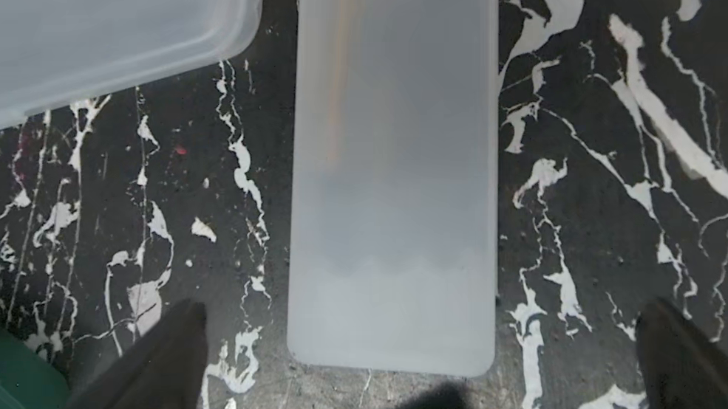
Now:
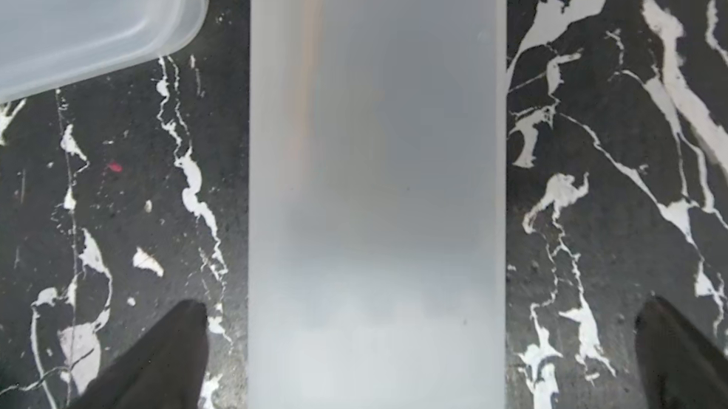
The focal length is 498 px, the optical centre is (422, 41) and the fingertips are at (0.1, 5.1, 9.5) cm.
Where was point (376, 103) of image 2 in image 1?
[394, 94]
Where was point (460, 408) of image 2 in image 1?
[455, 343]
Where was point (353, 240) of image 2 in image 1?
[374, 205]
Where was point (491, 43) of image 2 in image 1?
[485, 50]
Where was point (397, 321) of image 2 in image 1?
[408, 271]
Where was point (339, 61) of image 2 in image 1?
[365, 61]
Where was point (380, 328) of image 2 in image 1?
[394, 277]
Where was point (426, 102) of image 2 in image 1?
[432, 93]
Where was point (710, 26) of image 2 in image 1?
[665, 38]
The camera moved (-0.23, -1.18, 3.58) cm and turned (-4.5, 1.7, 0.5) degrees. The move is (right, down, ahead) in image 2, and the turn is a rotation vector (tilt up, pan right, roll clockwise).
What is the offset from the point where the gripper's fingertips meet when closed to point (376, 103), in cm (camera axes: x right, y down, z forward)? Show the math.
Same point in image 1: (394, 94)
Lens distortion: small
Corrected for the turn = (394, 94) rotated by (4.5, -1.7, -0.5) degrees = (380, 55)
Parallax in y = 55 - 103 = -48 px
Pixels from centre = 55 - 41 = 14 px
Depth = (focal length * move down - pixels from centre * move ahead) / parallax = (498 * (-1.18) - 14 * 3.58) / (-48) = (-587.64 - 50.12) / (-48) = -637.76 / (-48) = 13.3 cm
Right of the camera = (x - centre x) * depth / focal length = (376 - 422) * 13.3 / 498 = -1.2 cm
Down from the camera = (y - centre y) * depth / focal length = (103 - 41) * 13.3 / 498 = 1.7 cm
Offset = (right, down, depth) - fingertips = (-1.2, 1.7, 13.3) - (0.1, 5.1, 9.5) = (-1.3, -3.4, 3.8) cm
Between the fingers? no
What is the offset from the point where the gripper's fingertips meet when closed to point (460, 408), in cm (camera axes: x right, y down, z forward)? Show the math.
Same point in image 1: (455, 343)
Lens distortion: small
Corrected for the turn = (455, 343) rotated by (4.5, -1.7, -0.5) degrees = (441, 291)
Parallax in y = 291 - 408 = -117 px
Pixels from centre = 291 - 41 = 250 px
Depth = (focal length * move down - pixels from centre * move ahead) / parallax = (498 * (-1.18) - 250 * 3.58) / (-117) = (-587.64 - 895) / (-117) = -1482.64 / (-117) = 12.7 cm
Right of the camera ~ 1.0 cm
Down from the camera ~ 8.8 cm
Offset = (right, down, depth) - fingertips = (1.0, 8.8, 12.7) - (0.1, 5.1, 9.5) = (0.9, 3.7, 3.2) cm
Between the fingers? no
